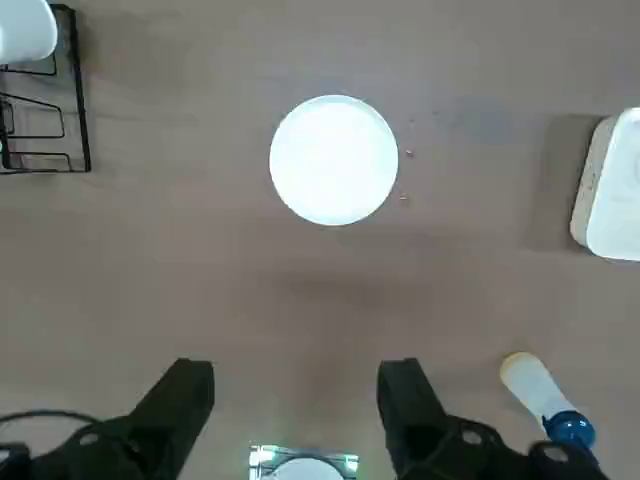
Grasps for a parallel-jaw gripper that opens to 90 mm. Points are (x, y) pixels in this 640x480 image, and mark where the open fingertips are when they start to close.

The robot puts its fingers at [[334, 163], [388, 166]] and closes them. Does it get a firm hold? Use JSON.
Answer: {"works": false, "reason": "too_narrow"}

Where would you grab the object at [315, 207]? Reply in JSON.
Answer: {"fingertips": [[346, 167], [403, 169]]}

